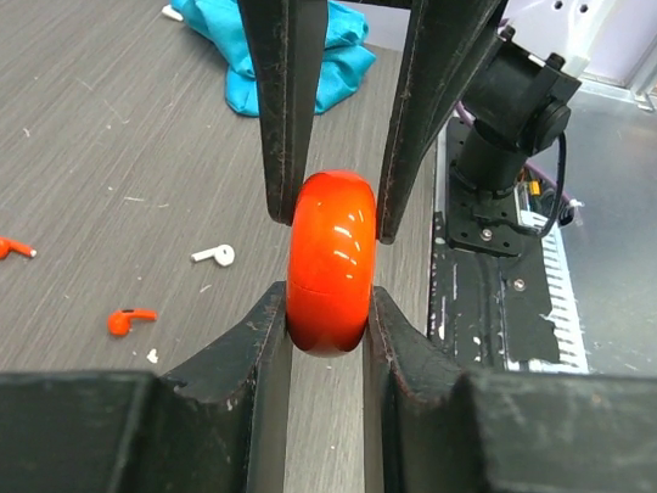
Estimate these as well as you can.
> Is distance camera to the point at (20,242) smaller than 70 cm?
Yes
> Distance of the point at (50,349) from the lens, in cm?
Approximately 31.9 cm
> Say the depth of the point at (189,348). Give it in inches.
Approximately 13.2 in
